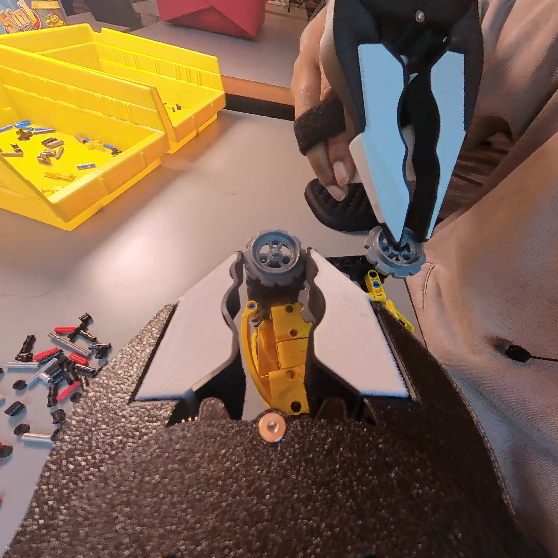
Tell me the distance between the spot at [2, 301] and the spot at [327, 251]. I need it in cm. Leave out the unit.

35.5

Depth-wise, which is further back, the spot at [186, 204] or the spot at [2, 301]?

spot at [186, 204]

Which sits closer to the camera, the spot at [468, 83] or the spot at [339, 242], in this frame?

spot at [468, 83]

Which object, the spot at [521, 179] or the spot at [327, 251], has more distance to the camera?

spot at [327, 251]

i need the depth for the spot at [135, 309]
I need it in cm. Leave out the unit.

24.0

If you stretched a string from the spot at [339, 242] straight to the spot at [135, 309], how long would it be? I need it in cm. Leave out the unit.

27.0

